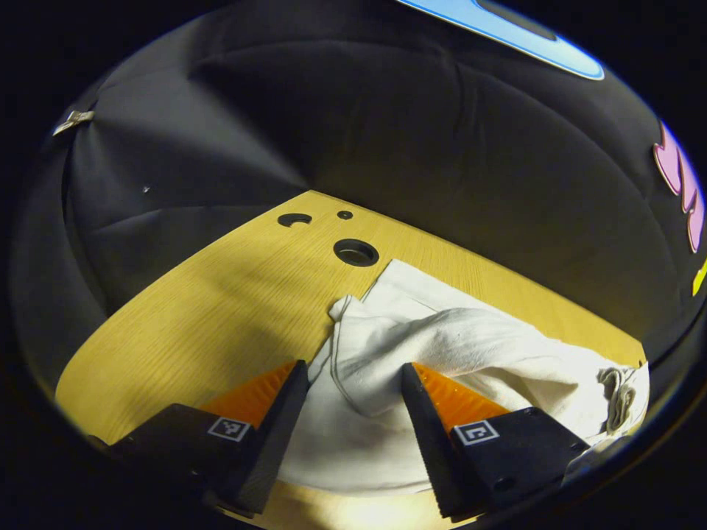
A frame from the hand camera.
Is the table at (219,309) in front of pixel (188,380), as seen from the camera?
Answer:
no
